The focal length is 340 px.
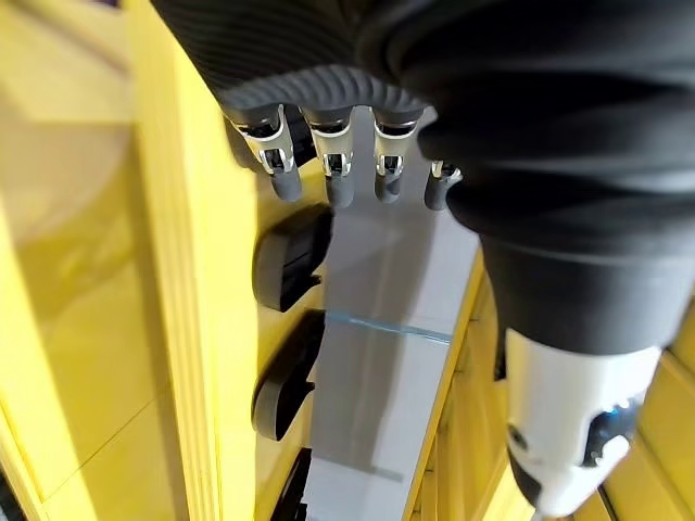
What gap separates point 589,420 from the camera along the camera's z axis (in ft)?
0.204

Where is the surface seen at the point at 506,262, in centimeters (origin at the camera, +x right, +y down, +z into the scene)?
(2.7, -0.3, 6.0)

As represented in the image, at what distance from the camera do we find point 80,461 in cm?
64.7

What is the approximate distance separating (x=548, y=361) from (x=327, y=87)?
0.257 ft

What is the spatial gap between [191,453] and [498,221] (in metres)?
0.436

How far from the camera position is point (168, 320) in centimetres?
31.3

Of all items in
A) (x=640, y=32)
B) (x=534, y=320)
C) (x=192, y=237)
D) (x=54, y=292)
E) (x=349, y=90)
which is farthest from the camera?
(x=54, y=292)

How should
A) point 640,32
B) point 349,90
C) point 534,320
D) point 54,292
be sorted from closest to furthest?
point 640,32 < point 534,320 < point 349,90 < point 54,292

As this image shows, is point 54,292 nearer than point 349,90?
No

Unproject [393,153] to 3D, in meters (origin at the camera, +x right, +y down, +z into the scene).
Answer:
(0.018, -0.061, 0.162)

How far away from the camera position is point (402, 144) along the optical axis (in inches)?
6.13

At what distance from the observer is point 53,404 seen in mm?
560

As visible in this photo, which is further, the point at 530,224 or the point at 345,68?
the point at 345,68

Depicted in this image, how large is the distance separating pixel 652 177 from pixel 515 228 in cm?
1.8

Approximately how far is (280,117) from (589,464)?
0.447ft

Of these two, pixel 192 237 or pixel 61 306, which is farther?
pixel 61 306

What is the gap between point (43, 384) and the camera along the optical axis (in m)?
0.533

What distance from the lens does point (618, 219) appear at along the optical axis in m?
0.048

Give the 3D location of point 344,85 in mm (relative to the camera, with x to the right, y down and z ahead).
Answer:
(-3, -47, 82)

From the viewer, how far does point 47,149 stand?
1.524 ft

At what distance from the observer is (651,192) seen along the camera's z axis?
4.8 centimetres

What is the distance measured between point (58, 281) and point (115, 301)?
0.419ft

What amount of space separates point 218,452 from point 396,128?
40.0 centimetres
